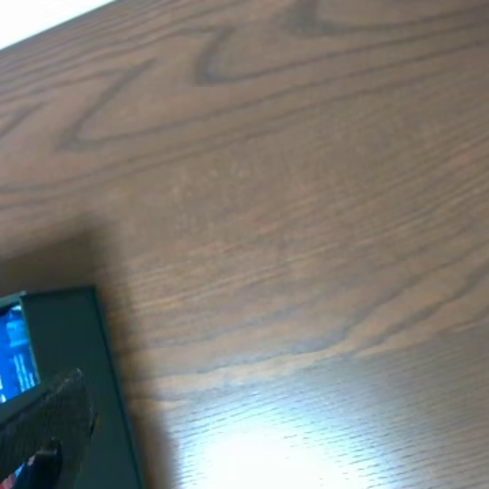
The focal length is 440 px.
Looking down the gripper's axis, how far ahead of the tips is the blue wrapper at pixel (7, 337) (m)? about 0.18m
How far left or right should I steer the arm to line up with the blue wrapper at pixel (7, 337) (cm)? left 21cm
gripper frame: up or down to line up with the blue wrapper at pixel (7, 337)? down
